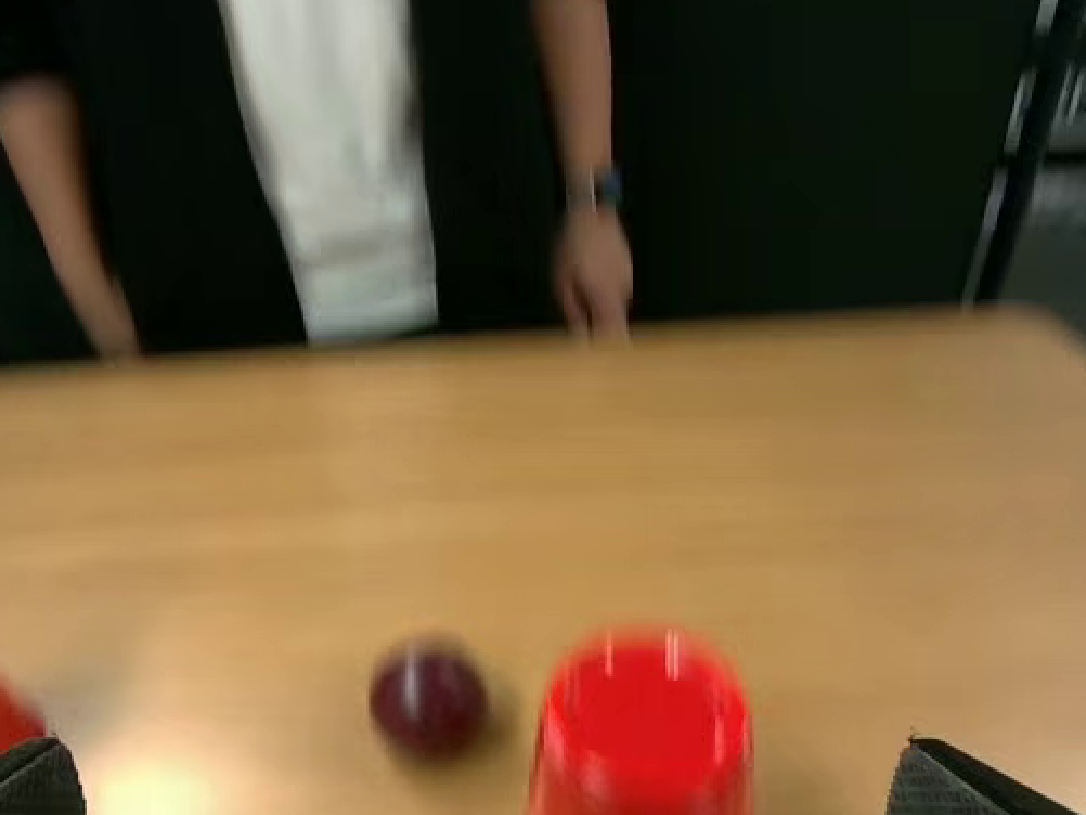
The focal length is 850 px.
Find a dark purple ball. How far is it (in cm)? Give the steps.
Position in the image: (430, 701)
Endpoints: (390, 659), (471, 741)
Span in the image = √((471 − 390)² + (741 − 659)²) = 115 px
Real span ≈ 5.0 cm
Distance = focal length × real span ÷ span in the image = 850 × 5.0 ÷ 115 = 37.0 cm
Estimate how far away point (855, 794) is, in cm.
35.2
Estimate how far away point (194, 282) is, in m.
0.727
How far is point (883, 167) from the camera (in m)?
1.014
